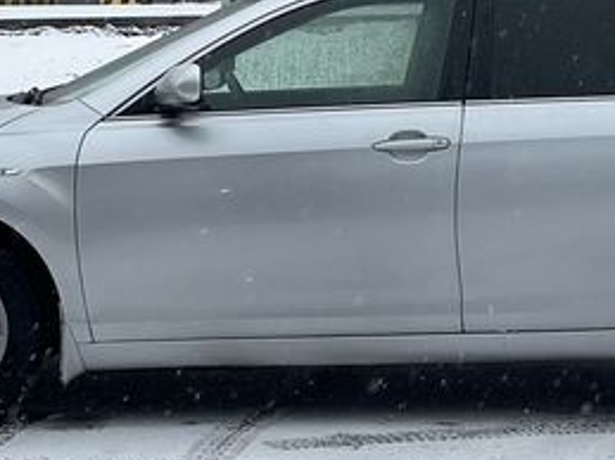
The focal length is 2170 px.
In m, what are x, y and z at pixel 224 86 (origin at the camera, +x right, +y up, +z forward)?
(-0.27, 0.46, 7.01)

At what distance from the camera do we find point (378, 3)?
23.3 ft

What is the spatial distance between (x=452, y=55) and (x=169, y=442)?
153cm

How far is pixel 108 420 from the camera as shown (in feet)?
23.6

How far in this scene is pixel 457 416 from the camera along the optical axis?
23.7 ft

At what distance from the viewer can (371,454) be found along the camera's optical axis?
21.8ft

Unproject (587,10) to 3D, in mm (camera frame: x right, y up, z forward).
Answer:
(921, 722, 7085)

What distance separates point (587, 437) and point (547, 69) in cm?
119

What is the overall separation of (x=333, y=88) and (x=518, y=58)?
2.00 feet

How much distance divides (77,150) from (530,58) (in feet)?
4.87

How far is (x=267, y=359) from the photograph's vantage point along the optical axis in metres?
6.87

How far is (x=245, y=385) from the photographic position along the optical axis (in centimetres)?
783

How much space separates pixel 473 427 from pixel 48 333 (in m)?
1.39

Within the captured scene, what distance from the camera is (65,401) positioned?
7.52 meters

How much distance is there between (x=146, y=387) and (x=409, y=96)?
1.57 metres

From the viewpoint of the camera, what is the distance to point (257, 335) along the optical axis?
22.5 ft

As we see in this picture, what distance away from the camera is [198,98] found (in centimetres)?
684

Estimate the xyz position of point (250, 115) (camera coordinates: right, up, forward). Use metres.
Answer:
(-0.18, 0.37, 6.92)
